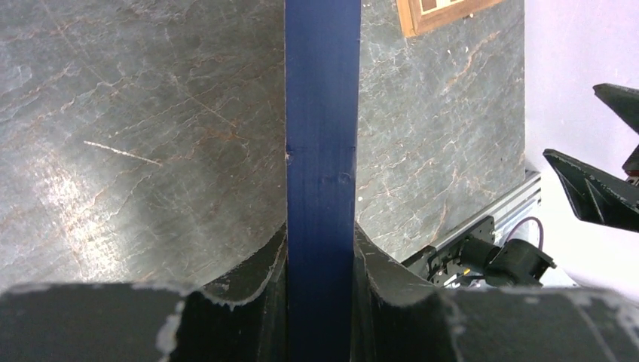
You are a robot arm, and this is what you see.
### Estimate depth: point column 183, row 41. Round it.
33 cm.

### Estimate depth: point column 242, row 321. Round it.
5 cm.

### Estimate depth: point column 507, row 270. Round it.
54 cm.

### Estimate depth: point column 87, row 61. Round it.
29 cm.

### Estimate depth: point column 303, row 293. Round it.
10 cm.

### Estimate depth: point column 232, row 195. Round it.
39 cm.

